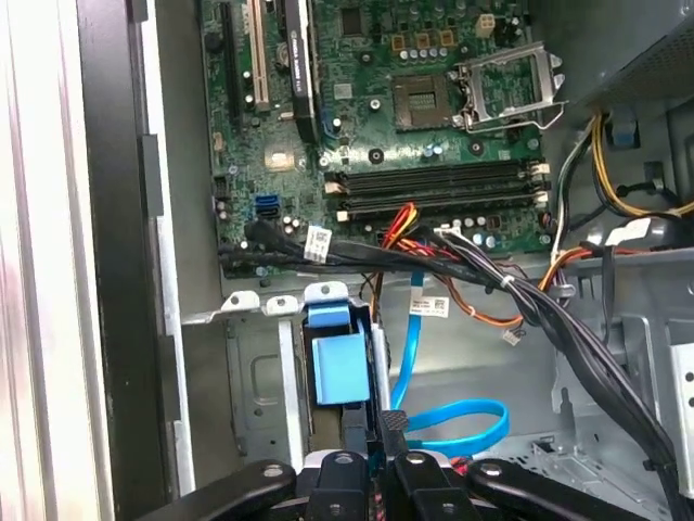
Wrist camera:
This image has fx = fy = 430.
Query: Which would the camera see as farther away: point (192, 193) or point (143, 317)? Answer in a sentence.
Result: I think point (192, 193).
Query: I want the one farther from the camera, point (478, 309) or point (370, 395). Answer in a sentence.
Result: My answer is point (478, 309).
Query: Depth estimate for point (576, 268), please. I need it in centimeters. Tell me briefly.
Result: 28 centimeters or so.
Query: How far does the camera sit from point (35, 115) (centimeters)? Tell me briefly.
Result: 33 centimeters.
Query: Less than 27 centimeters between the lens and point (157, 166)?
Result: Yep
